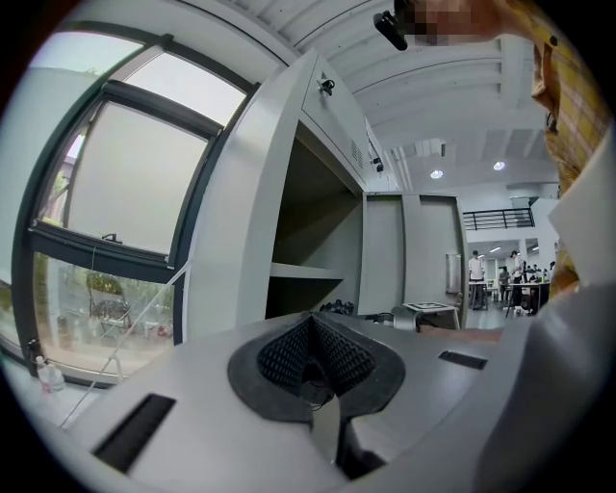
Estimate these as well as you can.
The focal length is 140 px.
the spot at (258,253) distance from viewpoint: 130 mm.
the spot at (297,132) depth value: 198 mm.
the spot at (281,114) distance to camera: 153 mm.
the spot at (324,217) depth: 454 mm.
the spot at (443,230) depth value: 278 mm.
